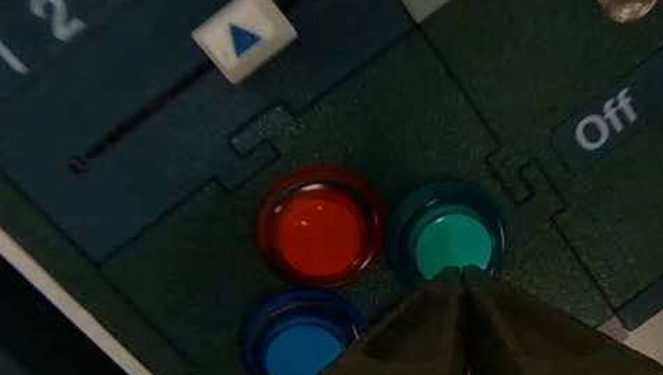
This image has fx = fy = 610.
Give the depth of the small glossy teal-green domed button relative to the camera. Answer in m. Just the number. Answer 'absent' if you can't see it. 0.151
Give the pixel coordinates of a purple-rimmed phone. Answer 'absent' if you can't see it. absent
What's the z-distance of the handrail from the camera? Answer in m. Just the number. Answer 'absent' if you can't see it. absent
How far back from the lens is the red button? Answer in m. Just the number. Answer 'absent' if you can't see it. 0.151
